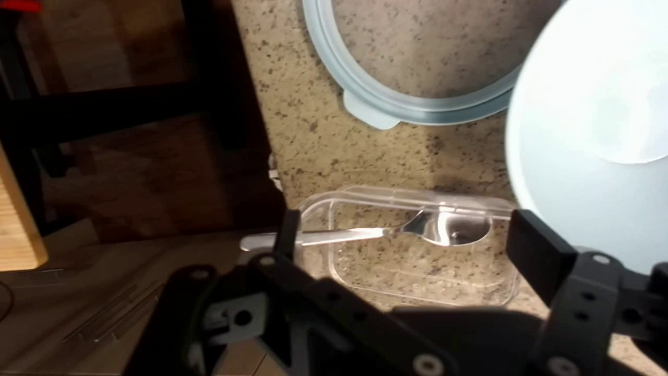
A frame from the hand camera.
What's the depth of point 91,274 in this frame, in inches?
45.8 in
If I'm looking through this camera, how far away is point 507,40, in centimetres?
25.8 cm
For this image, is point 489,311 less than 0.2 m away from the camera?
yes
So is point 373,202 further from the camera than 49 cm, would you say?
no
